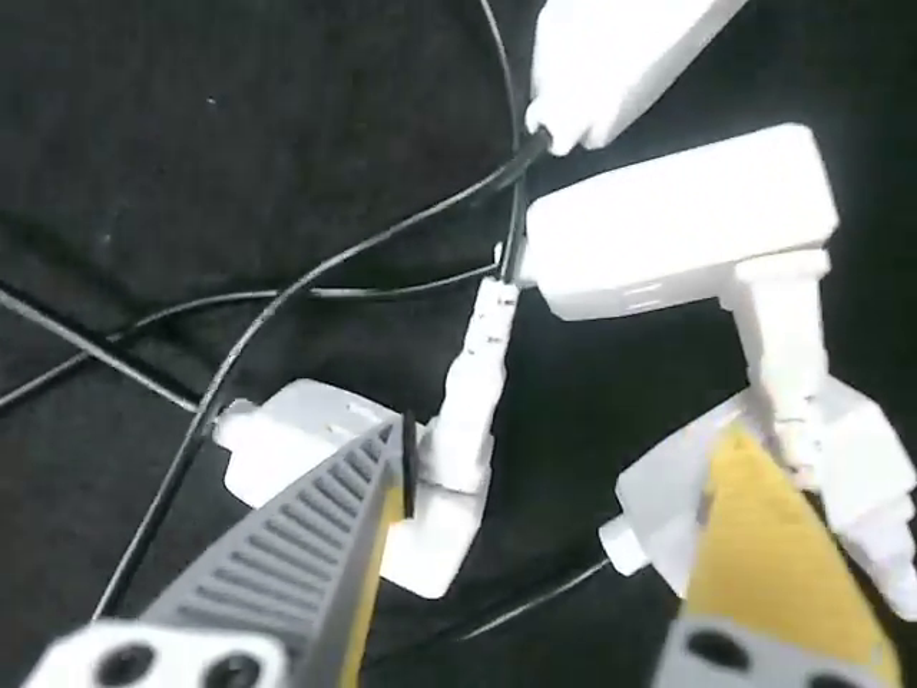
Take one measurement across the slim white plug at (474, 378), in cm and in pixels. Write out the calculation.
True size ≈ 3.9 cm
Edge pixels: (450, 489), (496, 280)
Size in pixels = √((496 - 450)² + (489 - 280)²) = 214 px
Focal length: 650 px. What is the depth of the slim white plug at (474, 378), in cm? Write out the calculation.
Depth = focal length × true size / size in pixels = 650 × 3.9 / 214 = 11.8 cm
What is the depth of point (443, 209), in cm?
13.2
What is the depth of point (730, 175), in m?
0.106
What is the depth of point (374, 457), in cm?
11.4
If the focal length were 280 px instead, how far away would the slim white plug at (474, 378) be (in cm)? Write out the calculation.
Depth = focal length × true size / size in pixels = 280 × 3.9 / 214 = 5.1 cm
